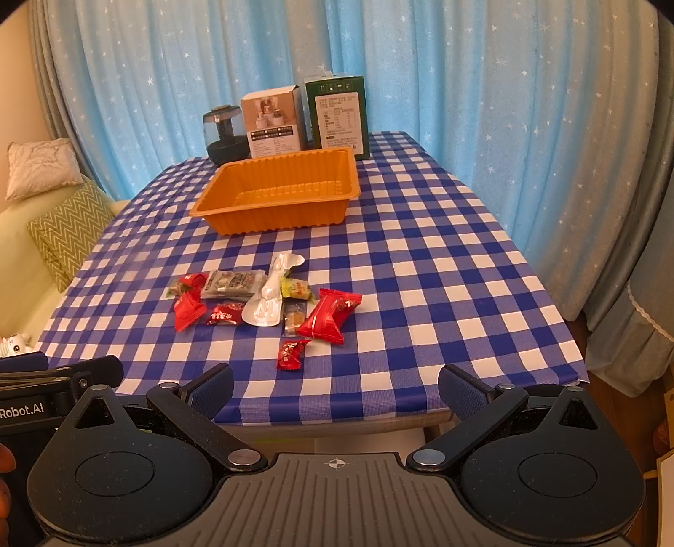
Check: the point at (x=147, y=168) nearer than 300cm to camera?
A. Yes
B. No
A
How far off is the point at (x=305, y=139) from whoever took this picture?
A. 76.2cm
B. 52.7cm
C. 110.2cm
A
Between the point at (x=305, y=139) and the point at (x=231, y=65), what's the distance?
A. 28.4cm
B. 46.1cm
C. 75.0cm
D. 122.0cm
B
what depth is the point at (x=231, y=65) at
A. 82.3cm
B. 128.7cm
C. 201.4cm
D. 315.2cm
A
Of the point at (x=493, y=105) and the point at (x=169, y=307), is the latter farther from the camera?
A. Yes
B. No
B
Give me the range from the camera to the point at (x=520, y=448).
A. 5.4cm
B. 8.2cm
A
Say the depth of the point at (x=148, y=82).
A. 382.9cm
B. 234.6cm
C. 143.7cm
D. 88.0cm
D
Give the 3D distance separating the point at (x=520, y=448) and the point at (x=147, y=168).
A. 161.9cm
B. 637.1cm
C. 321.2cm
A
